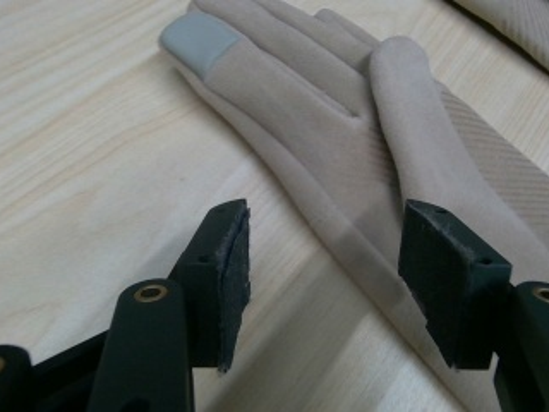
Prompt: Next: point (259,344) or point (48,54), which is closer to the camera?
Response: point (259,344)

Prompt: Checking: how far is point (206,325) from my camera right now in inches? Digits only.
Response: 2.7

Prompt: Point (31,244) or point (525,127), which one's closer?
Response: point (31,244)

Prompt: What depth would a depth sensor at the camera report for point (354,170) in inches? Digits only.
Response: 4.6

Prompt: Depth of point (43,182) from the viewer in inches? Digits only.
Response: 4.9

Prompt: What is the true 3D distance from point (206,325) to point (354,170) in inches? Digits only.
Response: 2.7

